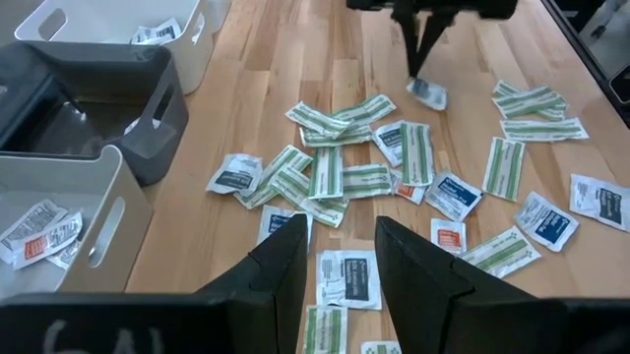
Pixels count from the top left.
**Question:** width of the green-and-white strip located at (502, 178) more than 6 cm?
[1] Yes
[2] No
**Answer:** [2]

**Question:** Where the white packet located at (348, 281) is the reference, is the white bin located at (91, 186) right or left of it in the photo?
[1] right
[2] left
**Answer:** [2]

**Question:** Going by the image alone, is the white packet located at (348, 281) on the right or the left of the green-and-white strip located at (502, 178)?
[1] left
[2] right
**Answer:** [1]

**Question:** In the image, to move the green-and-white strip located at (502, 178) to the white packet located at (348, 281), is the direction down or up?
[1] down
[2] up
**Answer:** [1]

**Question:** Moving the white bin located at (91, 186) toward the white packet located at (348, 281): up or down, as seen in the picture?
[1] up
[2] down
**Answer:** [2]

